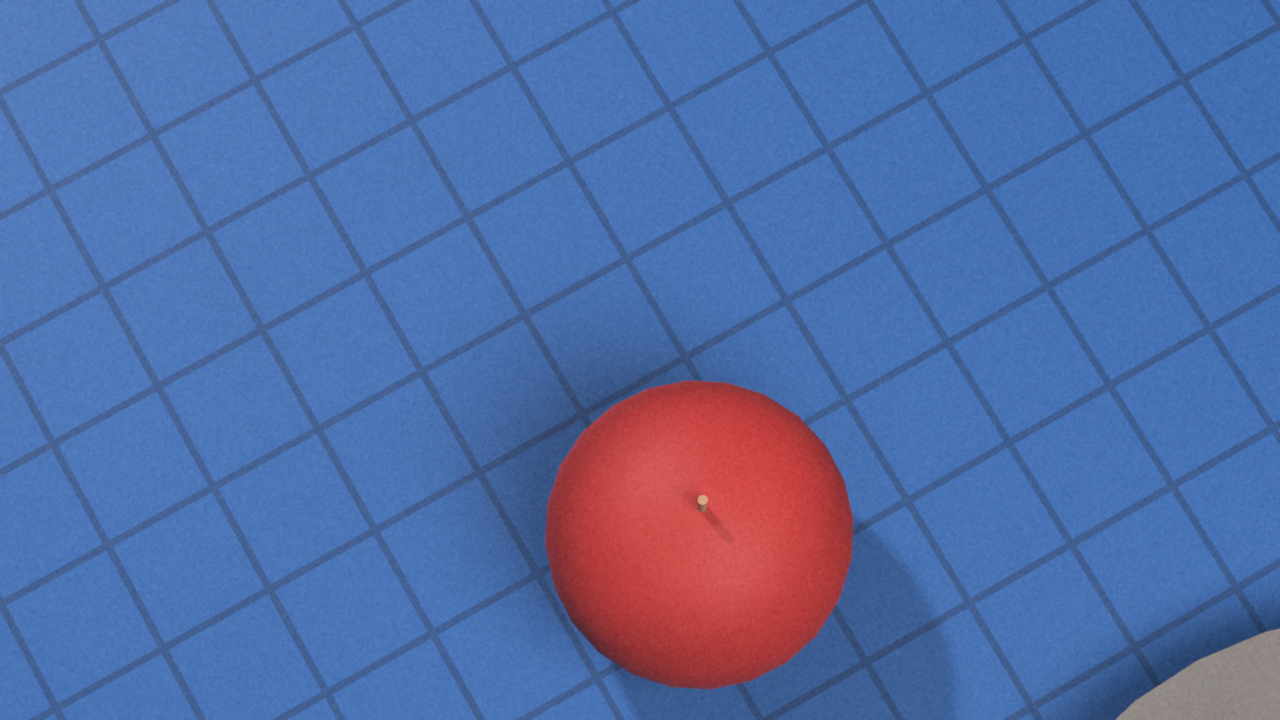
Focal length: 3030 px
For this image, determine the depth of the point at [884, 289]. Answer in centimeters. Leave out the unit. 86.4
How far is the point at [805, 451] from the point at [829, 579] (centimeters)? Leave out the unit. 3.4
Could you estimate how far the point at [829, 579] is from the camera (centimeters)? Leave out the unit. 78.8
